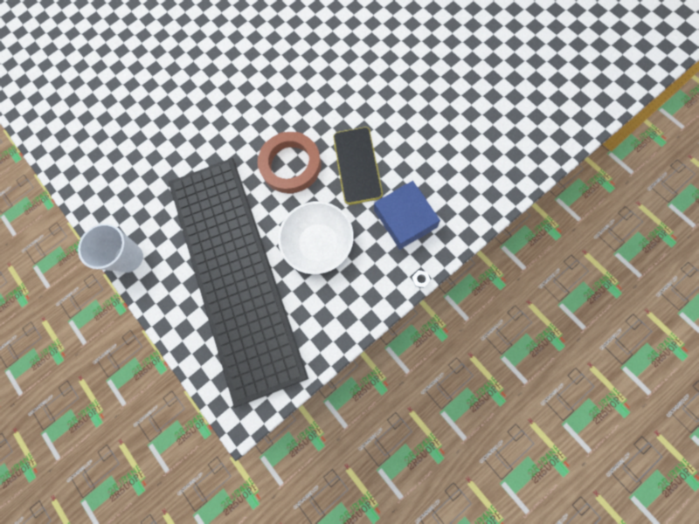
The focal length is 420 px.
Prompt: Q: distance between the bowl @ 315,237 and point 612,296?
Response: Approximately 1036 mm.

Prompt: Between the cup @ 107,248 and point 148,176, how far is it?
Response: Approximately 159 mm.

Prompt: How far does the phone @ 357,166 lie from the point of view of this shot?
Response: Approximately 783 mm.

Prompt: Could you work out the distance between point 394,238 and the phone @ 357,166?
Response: Approximately 159 mm.

